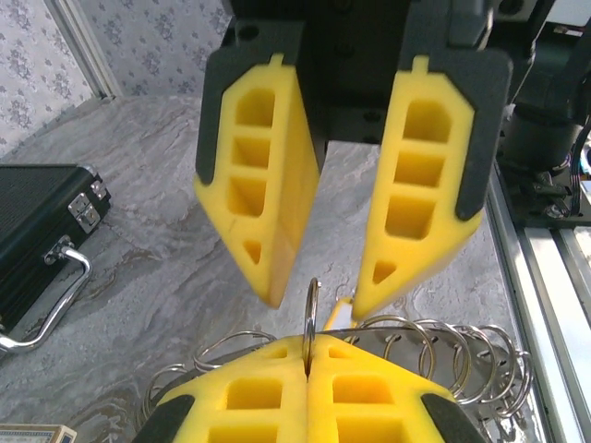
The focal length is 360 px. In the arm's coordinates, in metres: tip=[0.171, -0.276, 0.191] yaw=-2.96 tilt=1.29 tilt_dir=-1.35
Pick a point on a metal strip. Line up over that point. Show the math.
Metal strip: at (560, 414)
Going straight down, the gripper lands: below the picture
Error right in the picture ≈ 0.139 m
Error up in the picture ≈ 0.045 m
Picture right, in the arm's axes = (cos(yaw), sin(yaw)) = (cos(-2.96), sin(-2.96)) = (-0.984, -0.181)
Picture up, in the arm's axes = (-sin(yaw), cos(yaw)) = (0.181, -0.984)
Move = error right × picture right + error up × picture up = 0.139 × (-0.984, -0.181) + 0.045 × (0.181, -0.984) = (-0.129, -0.069) m
New position = tip + move = (0.171, -0.276) + (-0.129, -0.069) = (0.042, -0.345) m
Length of the move = √((-0.129)² + (-0.069)²) = 0.146 m
Lined up before the move (within 0.02 m)? 0.146 ≥ 0.02, so no
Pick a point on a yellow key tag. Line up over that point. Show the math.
Yellow key tag: at (339, 320)
Going straight down, the gripper lands: below the picture
Error right in the picture ≈ 0.005 m
Error up in the picture ≈ 0.120 m
Picture right, in the arm's axes = (cos(yaw), sin(yaw)) = (cos(-2.96), sin(-2.96)) = (-0.984, -0.181)
Picture up, in the arm's axes = (-sin(yaw), cos(yaw)) = (0.181, -0.984)
Move = error right × picture right + error up × picture up = 0.005 × (-0.984, -0.181) + 0.120 × (0.181, -0.984) = (0.017, -0.119) m
New position = tip + move = (0.171, -0.276) + (0.017, -0.119) = (0.188, -0.395) m
Length of the move = √(0.017² + (-0.119)²) = 0.120 m
Lined up before the move (within 0.02 m)? 0.120 ≥ 0.02, so no
